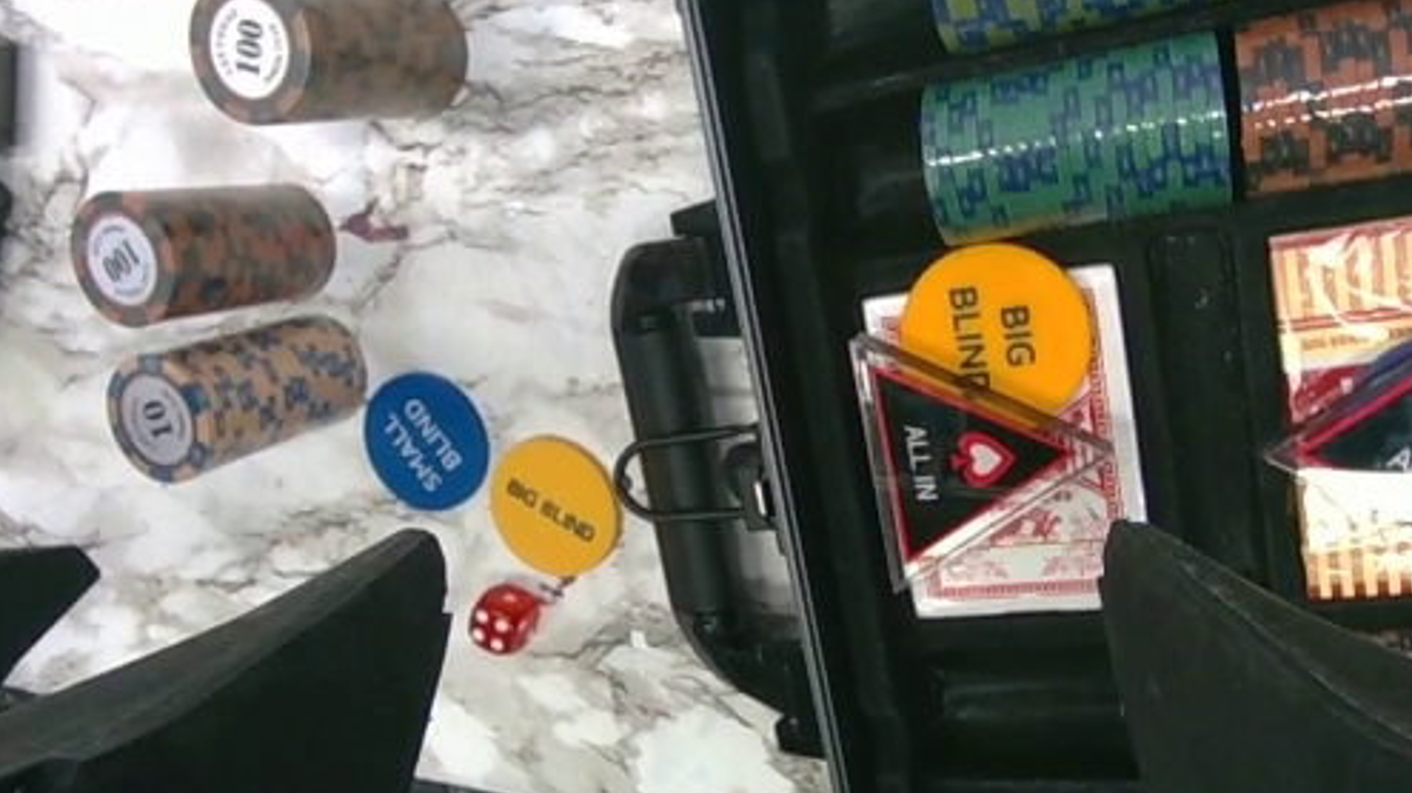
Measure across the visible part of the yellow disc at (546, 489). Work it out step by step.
True size ~ 4.6 cm
Endpoints: (523, 443), (585, 568)
Size in the image = sqrt((585 - 523)**2 + (568 - 443)**2) = 140 px
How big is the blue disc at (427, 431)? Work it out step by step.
True size ~ 4.7 cm
Endpoints: (427, 375), (427, 509)
Size in the image = 509 - 375 = 134 px
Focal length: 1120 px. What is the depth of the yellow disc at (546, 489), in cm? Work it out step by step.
Distance = focal length * true size / size in the image = 1120 * 4.6 / 140 = 36.8 cm
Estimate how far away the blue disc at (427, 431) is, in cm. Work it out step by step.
Distance = focal length * true size / size in the image = 1120 * 4.7 / 134 = 39.3 cm
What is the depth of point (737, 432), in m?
0.321
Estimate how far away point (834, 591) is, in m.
0.301
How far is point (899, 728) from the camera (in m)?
0.308
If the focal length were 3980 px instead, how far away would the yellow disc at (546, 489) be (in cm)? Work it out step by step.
Distance = focal length * true size / size in the image = 3980 * 4.6 / 140 = 130.8 cm
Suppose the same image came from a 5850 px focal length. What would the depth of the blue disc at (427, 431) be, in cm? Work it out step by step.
Distance = focal length * true size / size in the image = 5850 * 4.7 / 134 = 205.2 cm
